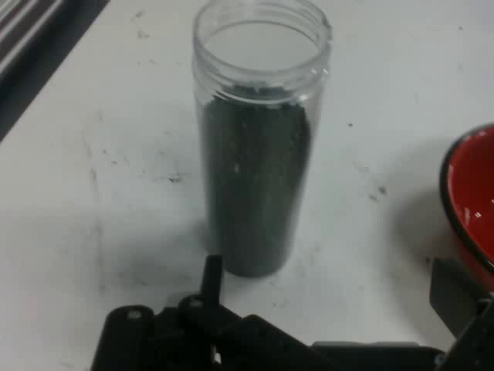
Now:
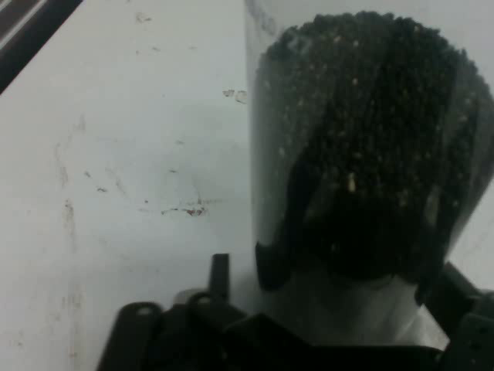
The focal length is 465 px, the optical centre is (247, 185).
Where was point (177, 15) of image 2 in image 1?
[168, 33]
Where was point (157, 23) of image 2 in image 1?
[153, 40]
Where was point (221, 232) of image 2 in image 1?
[190, 193]
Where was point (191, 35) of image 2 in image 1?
[178, 52]
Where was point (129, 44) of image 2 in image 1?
[132, 56]
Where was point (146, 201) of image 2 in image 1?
[143, 172]
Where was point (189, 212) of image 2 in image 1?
[171, 180]
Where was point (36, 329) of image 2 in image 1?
[76, 245]
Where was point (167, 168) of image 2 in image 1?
[157, 151]
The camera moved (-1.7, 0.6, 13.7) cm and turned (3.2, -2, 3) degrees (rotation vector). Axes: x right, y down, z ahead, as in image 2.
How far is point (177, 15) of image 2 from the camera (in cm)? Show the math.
Same point in image 1: (168, 33)
Lens distortion: small
Corrected for the turn = (168, 33) rotated by (-3.2, 2, -3) degrees = (179, 66)
Disparity in y = 66 - 15 = 51 px
Pixels from centre = 66 - 185 = -119 px
Depth = (focal length × move down - pixels from centre × move ahead) / disparity = (465 × 0.6 - (-119) × 13.7) / 51 = (279 - (-1630.3)) / 51 = 1909.3 / 51 = 37.4 cm
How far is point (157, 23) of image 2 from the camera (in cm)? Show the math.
Same point in image 1: (153, 40)
Lens distortion: small
Corrected for the turn = (153, 40) rotated by (-3.2, 2, -3) degrees = (164, 73)
Disparity in y = 73 - 23 = 50 px
Pixels from centre = 73 - 185 = -112 px
Depth = (focal length × move down - pixels from centre × move ahead) / disparity = (465 × 0.6 - (-112) × 13.7) / 50 = (279 - (-1534.4)) / 50 = 1813.4 / 50 = 36.3 cm
